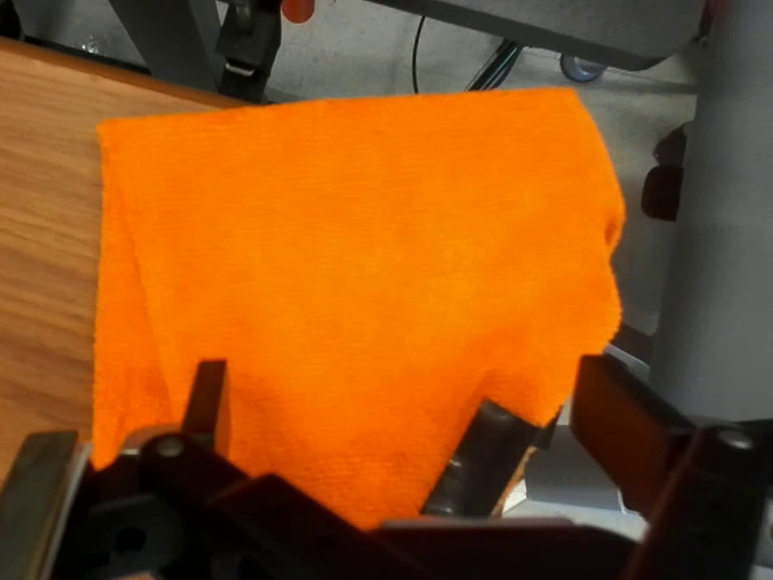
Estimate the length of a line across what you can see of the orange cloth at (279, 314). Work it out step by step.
True size ≈ 16.8 cm
Edges: (96, 323), (617, 300)
Apparent size = √((617 - 96)² + (323 - 300)²) = 522 px
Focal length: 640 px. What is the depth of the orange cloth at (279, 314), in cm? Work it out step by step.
Distance from the camera = focal length · true size / apparent size = 640 · 16.8 / 522 = 20.6 cm
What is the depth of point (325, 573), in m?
0.079
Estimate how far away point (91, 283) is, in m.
0.213
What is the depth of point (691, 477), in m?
0.099
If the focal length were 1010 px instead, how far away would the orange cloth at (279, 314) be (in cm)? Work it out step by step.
Distance from the camera = focal length · true size / apparent size = 1010 · 16.8 / 522 = 32.5 cm
